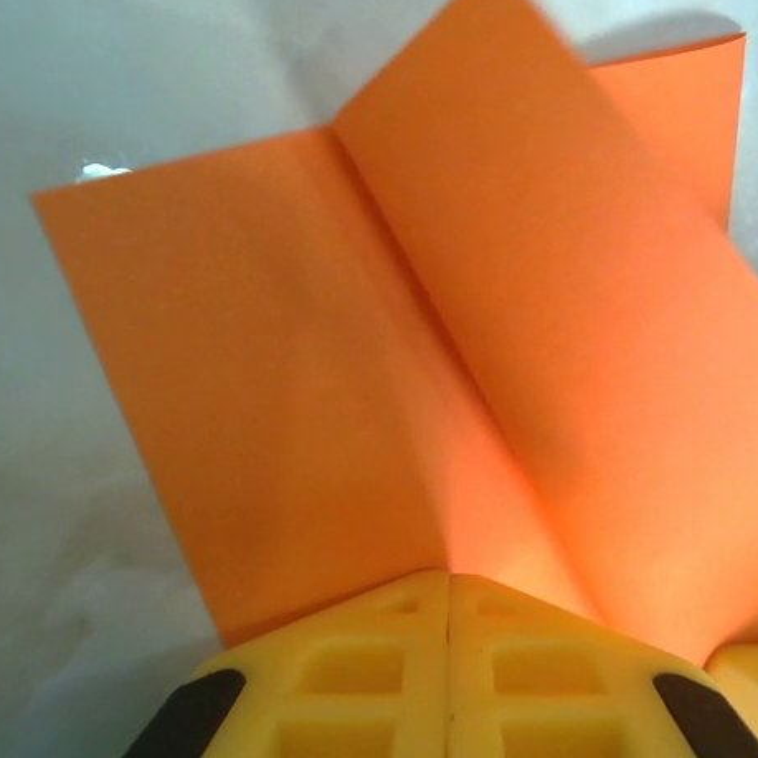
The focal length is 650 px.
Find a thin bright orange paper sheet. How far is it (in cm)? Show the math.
Pixel: (451, 329)
Edges: (167, 510), (745, 265)
Apparent size = sqrt((745 - 167)^2 + (510 - 265)^2) = 628 px
True size: about 7.1 cm
Depth = focal length * true size / apparent size = 650 * 7.1 / 628 = 7.3 cm
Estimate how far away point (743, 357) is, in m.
0.082
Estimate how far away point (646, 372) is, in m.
0.082
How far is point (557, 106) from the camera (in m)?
0.072
